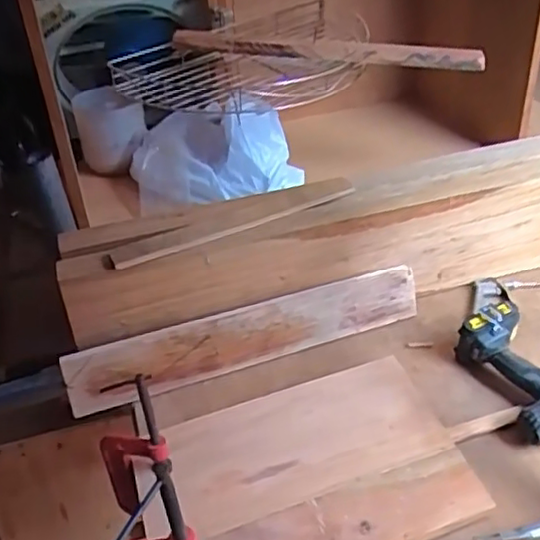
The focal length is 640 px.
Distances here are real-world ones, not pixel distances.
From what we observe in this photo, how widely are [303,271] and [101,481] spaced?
25.77 inches

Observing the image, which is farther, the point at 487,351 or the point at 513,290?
the point at 513,290

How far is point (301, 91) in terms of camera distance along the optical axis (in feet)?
3.830

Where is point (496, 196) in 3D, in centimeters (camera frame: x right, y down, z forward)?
(36.0, -11.7, 99.8)

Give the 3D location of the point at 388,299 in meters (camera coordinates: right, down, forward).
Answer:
(0.188, 0.047, 1.012)

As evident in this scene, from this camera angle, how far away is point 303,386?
91.2 cm

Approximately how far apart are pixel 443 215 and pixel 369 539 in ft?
1.593

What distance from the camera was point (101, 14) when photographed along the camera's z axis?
4.415ft

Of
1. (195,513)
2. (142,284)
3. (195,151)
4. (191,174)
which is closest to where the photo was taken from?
(195,513)

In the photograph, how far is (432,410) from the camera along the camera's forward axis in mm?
866

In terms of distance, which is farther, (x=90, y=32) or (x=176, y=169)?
(x=90, y=32)

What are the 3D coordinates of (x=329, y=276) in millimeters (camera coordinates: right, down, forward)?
(92, 10, 985)

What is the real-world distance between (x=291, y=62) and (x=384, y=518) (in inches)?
31.95

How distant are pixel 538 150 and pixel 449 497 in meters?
0.598

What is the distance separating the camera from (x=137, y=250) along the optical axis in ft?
2.899

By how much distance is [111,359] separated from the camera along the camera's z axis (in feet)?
3.007

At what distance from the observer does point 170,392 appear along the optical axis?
95.7 centimetres

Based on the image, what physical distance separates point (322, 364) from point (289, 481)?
0.212 m

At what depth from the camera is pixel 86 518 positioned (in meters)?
1.333

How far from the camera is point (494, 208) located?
1.013 m

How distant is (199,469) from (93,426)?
0.495 metres

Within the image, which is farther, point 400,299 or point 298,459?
point 400,299

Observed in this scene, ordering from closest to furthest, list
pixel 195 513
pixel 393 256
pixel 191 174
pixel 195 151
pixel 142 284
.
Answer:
pixel 195 513 < pixel 142 284 < pixel 393 256 < pixel 191 174 < pixel 195 151
